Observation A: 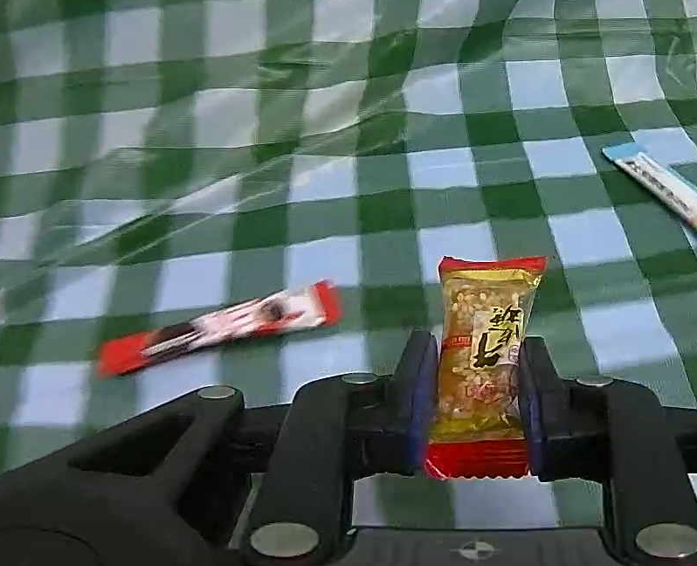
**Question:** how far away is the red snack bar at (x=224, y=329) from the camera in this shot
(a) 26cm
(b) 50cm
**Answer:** a

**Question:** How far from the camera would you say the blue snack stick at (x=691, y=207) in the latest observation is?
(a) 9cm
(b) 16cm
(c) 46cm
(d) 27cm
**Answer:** d

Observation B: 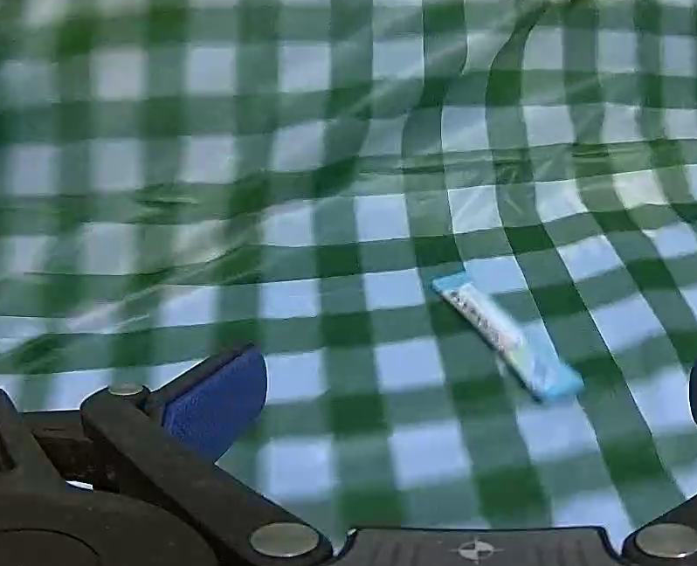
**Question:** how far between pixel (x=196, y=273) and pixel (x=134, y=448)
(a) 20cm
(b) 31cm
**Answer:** b

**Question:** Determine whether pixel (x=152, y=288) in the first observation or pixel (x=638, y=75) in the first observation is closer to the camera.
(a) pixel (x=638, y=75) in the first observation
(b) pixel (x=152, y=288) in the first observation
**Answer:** b

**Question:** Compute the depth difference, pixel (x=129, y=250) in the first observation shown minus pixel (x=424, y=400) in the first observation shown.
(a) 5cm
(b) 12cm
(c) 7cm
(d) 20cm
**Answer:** d

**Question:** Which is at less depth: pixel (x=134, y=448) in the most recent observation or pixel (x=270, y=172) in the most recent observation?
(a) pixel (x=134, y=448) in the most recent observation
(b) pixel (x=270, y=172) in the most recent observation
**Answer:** a

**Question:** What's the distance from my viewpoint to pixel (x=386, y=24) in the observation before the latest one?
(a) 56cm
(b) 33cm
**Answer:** b

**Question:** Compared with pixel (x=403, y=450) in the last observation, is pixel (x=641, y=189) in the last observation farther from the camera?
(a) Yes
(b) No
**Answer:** a

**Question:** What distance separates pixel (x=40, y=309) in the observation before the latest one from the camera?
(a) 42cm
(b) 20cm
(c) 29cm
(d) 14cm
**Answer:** c

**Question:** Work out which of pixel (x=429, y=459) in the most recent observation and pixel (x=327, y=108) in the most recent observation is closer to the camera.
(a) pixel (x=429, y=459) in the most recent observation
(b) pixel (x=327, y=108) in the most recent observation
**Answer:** a

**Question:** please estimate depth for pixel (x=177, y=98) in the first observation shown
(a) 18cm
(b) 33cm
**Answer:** b

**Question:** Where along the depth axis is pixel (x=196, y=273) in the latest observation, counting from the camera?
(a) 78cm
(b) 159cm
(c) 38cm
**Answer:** c

